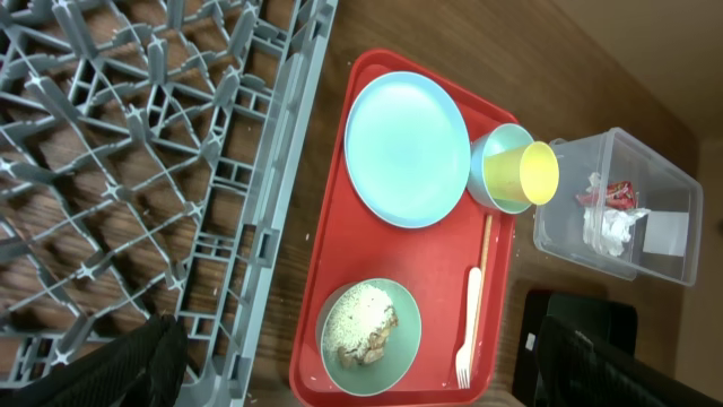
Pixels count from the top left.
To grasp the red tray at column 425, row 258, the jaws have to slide right.
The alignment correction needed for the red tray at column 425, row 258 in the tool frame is 0.08m to the right and 0.20m down.
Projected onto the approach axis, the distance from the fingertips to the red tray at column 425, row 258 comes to 0.32m.
